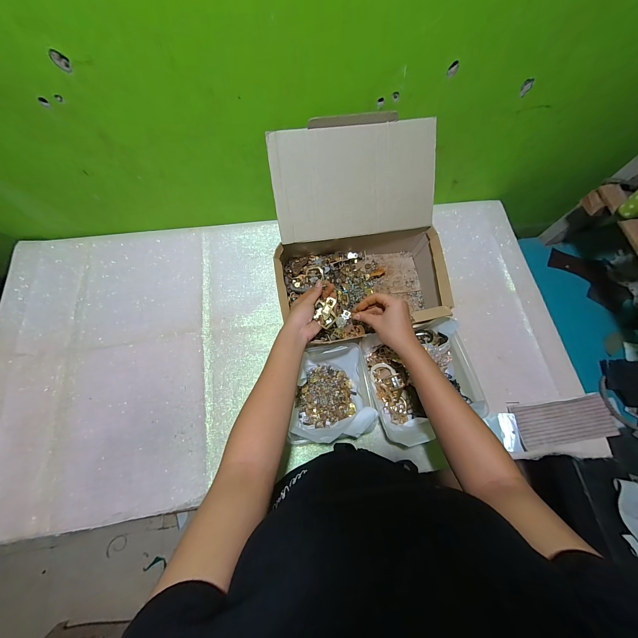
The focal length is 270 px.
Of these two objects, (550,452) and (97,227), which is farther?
(97,227)

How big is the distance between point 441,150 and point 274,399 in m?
0.597

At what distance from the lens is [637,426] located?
675mm

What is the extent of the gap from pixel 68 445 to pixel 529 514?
72.8cm

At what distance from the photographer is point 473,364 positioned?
609mm

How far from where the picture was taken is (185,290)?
624mm

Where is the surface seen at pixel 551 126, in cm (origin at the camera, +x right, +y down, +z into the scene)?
(49.0, -40.5, 57.5)

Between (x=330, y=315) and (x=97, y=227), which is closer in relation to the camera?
(x=330, y=315)

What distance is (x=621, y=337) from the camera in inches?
29.84

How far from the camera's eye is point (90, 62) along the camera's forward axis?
1.224 feet

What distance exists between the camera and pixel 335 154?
0.497 metres

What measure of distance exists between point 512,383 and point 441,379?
29.8 centimetres

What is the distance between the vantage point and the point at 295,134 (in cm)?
48.0

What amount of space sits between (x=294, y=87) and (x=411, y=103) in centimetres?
20.6

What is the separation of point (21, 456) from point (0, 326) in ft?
0.909

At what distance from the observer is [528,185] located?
723 millimetres

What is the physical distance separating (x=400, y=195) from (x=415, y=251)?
159 mm

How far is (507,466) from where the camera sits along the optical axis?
331 mm

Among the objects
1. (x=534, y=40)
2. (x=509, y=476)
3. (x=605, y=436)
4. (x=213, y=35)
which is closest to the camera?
(x=509, y=476)

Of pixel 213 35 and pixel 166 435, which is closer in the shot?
pixel 213 35

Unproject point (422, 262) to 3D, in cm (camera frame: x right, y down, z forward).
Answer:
(23.6, -12.8, 62.2)

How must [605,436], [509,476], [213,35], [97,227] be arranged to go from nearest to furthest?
[509,476]
[213,35]
[605,436]
[97,227]

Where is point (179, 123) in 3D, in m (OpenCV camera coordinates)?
(-0.236, -0.331, 0.463)
